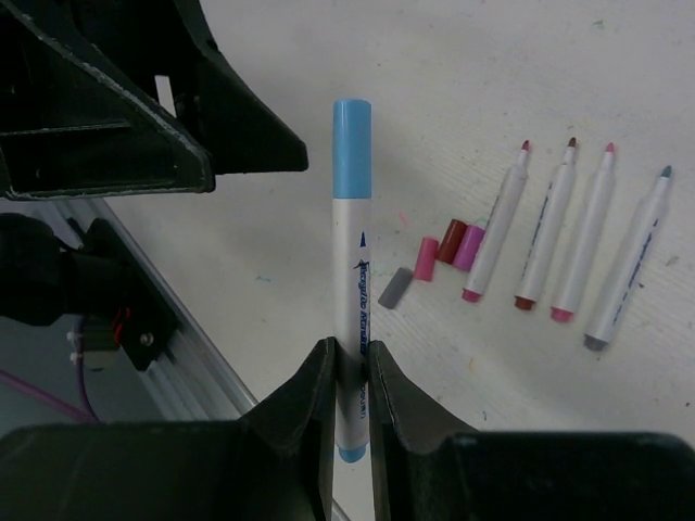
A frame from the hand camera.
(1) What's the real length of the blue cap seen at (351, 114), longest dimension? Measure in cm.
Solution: Around 2.9 cm.
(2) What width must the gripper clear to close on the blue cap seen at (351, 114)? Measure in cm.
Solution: Around 1.1 cm.
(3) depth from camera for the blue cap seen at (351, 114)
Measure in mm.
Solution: Around 126 mm.
